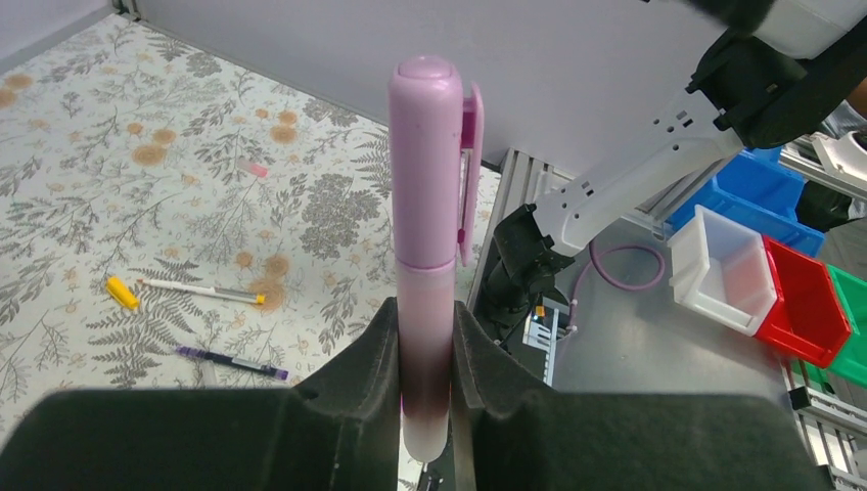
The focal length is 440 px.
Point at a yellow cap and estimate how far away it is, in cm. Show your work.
Location: (116, 286)
Endpoints: (107, 279), (135, 307)
Apparent size = √((135 - 107)² + (307 - 279)²) = 40 px
True size ≈ 4.3 cm
Depth = focal length × true size / apparent size = 440 × 4.3 / 40 = 47.3 cm
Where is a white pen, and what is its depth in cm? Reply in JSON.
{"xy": [227, 294], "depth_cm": 49.6}
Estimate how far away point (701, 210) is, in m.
0.72
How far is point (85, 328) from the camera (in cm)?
44.0
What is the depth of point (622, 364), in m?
0.60
